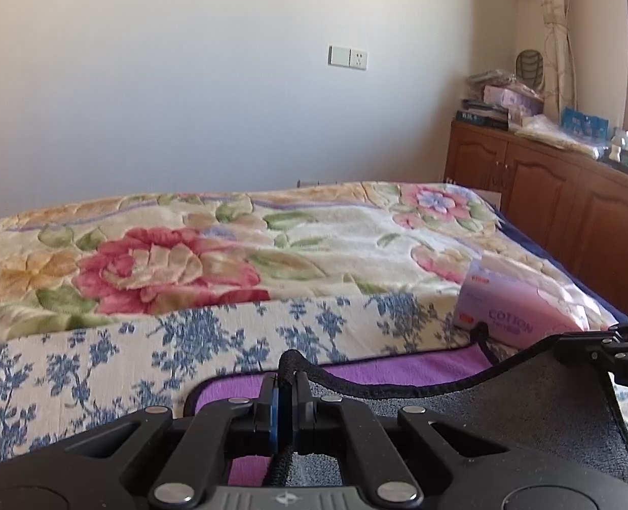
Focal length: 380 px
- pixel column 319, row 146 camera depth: 1556 millimeters.
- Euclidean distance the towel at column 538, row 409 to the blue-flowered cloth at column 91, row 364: 347 millimeters.
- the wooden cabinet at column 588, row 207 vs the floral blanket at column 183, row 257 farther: The wooden cabinet.
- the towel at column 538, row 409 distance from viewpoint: 195 millimeters.
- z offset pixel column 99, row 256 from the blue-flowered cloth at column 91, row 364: 227 millimeters.
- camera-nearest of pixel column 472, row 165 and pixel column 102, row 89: Pixel column 102, row 89.
